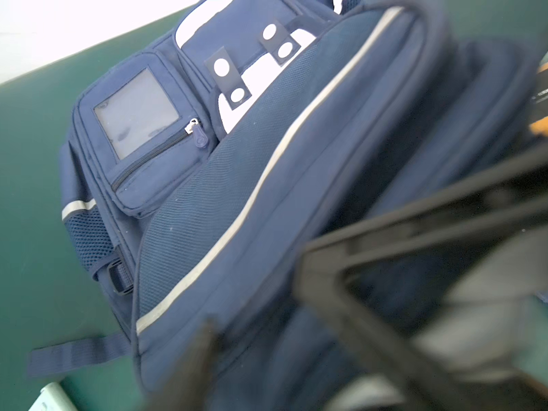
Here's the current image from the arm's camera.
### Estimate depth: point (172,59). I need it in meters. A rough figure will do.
0.25m

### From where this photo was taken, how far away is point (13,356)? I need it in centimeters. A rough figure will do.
25cm

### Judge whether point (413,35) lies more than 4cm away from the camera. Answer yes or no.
Yes

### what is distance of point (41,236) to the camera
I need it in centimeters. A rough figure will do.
29cm

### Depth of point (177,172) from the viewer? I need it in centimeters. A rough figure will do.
22cm

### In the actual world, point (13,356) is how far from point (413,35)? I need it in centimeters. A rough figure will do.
44cm

